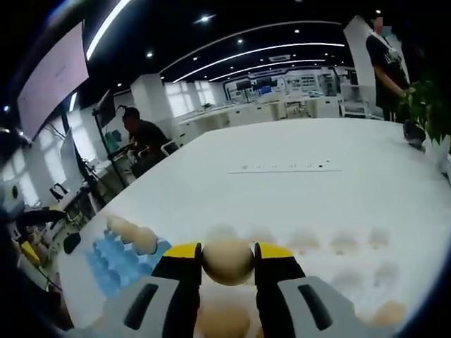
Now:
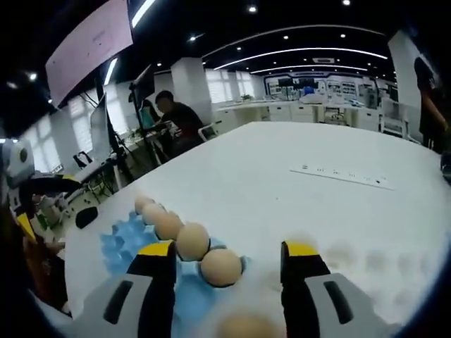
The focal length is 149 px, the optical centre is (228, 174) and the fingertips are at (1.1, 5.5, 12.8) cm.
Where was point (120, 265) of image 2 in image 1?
[110, 285]
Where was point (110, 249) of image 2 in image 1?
[99, 271]
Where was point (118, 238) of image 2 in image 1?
[103, 260]
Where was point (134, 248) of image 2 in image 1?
[120, 267]
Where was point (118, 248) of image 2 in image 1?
[104, 269]
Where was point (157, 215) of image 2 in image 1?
[133, 234]
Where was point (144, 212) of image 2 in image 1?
[121, 232]
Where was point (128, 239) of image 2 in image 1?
[112, 259]
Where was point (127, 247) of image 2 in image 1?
[112, 267]
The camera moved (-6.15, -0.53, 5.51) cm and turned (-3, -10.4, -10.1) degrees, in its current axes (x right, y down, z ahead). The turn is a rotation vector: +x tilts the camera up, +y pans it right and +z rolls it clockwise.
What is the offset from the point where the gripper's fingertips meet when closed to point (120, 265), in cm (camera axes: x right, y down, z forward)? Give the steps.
In image 1: (110, 285)
Lens distortion: too large to triangulate
Depth ≈ 13.6 cm
Right of the camera ≈ -15.0 cm
Down from the camera ≈ 12.7 cm
From the fingertips = (right, down, depth) − fingertips = (-15.0, 12.7, 13.6) − (1.1, 5.5, 12.8) = (-16.1, 7.2, 0.8) cm
If I closed now, would that point be between the fingertips? no
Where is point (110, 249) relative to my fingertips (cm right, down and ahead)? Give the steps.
In image 1: (99, 271)
Lens distortion: too large to triangulate
Depth ≈ 16.4 cm
Right of the camera ≈ -19.3 cm
Down from the camera ≈ 12.4 cm
From the fingertips = (right, down, depth) − fingertips = (-19.3, 12.4, 16.4) − (1.1, 5.5, 12.8) = (-20.4, 6.9, 3.6) cm
If I closed now, would that point be between the fingertips? no
